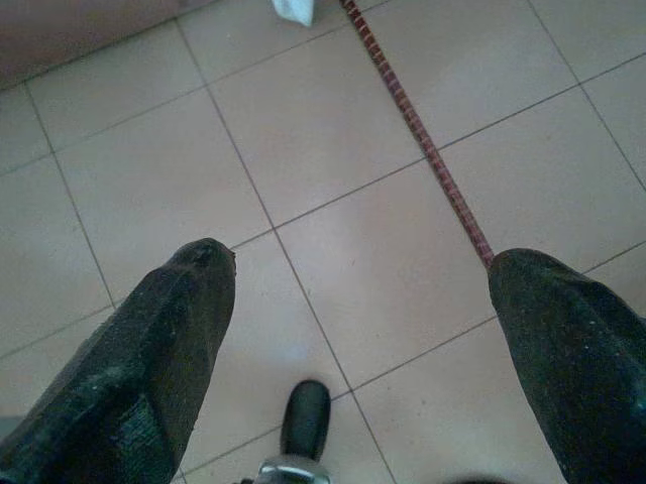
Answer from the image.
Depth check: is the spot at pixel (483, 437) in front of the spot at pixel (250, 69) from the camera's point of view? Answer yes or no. yes
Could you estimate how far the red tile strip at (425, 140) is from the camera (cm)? 71.5 cm
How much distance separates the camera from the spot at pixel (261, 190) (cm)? 70.2 cm
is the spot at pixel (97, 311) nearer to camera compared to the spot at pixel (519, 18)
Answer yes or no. yes
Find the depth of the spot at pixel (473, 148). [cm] 71.8 cm
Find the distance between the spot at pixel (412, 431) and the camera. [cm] 64.3 cm
